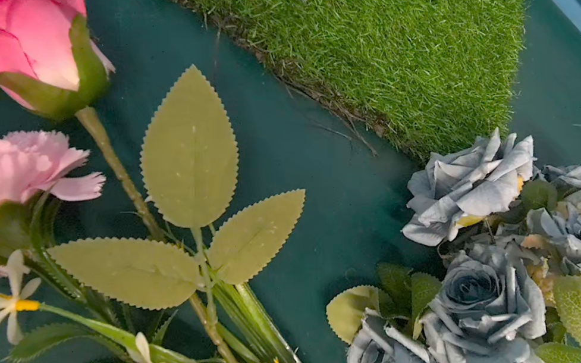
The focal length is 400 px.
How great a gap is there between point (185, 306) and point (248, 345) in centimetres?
3.9

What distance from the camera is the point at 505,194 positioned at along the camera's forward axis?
211mm

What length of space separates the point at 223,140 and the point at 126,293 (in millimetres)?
75

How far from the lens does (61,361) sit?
217 millimetres

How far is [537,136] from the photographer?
0.347 meters

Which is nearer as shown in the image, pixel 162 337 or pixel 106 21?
pixel 162 337

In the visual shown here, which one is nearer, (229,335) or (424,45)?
(229,335)

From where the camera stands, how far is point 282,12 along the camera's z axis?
27.3 cm

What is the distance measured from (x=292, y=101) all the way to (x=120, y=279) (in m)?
0.136

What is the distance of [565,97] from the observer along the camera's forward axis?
373 mm

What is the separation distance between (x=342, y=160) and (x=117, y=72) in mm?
137

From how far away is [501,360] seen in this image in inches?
7.73

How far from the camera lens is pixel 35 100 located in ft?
0.656

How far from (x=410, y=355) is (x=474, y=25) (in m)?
0.271

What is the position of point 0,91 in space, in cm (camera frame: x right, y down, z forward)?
(-13.2, -4.1, 23.1)

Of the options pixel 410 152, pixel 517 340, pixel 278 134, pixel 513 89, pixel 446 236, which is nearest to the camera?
pixel 517 340

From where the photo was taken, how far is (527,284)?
203 mm

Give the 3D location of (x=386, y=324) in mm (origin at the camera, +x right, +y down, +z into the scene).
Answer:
(56, 77, 227)

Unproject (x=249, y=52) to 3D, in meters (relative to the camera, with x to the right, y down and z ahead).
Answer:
(-0.023, -0.078, 0.271)

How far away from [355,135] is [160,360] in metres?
0.167

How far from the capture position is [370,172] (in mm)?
282

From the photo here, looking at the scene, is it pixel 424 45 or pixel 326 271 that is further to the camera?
pixel 424 45

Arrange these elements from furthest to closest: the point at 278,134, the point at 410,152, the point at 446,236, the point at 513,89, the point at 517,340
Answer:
the point at 513,89 → the point at 410,152 → the point at 278,134 → the point at 446,236 → the point at 517,340
